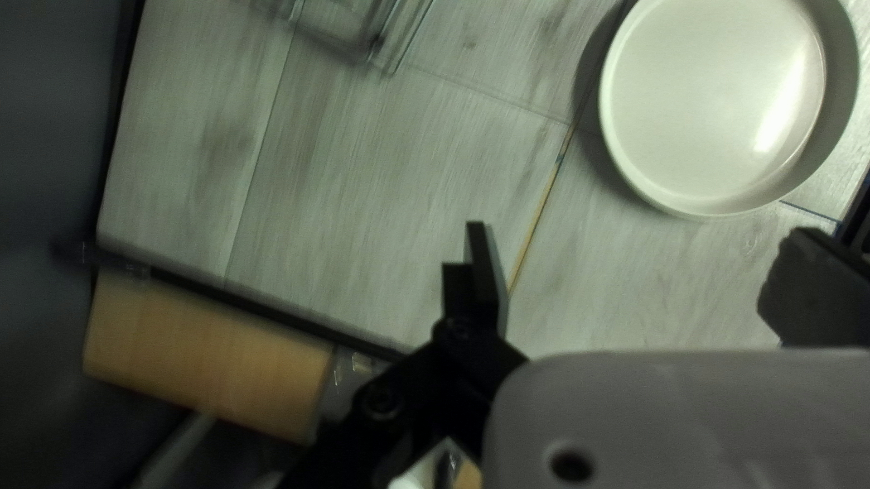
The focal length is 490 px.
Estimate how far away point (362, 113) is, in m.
0.53
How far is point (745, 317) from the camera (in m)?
0.56
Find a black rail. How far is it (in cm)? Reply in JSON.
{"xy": [242, 303], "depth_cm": 57.6}
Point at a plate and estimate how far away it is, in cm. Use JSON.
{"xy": [717, 100], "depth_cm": 51.3}
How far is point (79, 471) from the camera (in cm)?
61.7
